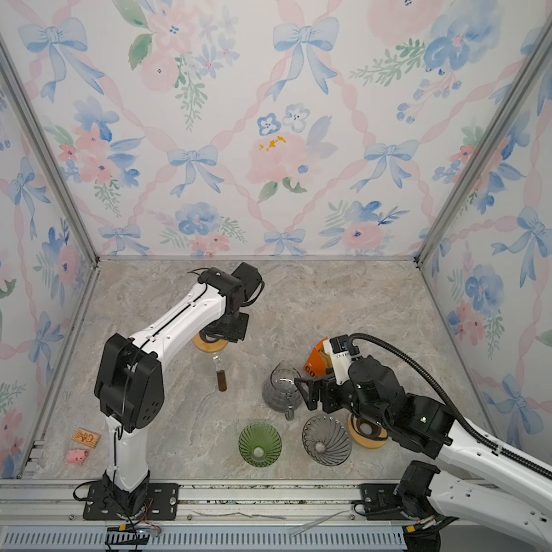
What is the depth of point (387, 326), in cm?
107.0
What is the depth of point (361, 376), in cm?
57.2
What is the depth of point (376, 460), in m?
0.820
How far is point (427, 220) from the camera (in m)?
1.168
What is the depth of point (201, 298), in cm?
59.8
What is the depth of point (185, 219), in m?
1.159
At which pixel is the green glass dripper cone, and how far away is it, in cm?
(260, 445), 82.7 cm
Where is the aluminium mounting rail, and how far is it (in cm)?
(306, 509), 75.4 cm
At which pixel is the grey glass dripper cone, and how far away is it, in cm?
(325, 438), 82.0 cm
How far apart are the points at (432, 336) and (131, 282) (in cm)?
97.8
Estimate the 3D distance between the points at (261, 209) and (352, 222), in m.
0.321
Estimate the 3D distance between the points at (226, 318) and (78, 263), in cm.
73.9
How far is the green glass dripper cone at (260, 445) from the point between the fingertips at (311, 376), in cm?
21.7
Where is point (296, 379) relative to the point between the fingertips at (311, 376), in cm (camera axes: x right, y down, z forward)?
-3.9, -0.1, -3.8
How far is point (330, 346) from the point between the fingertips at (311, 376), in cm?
11.7
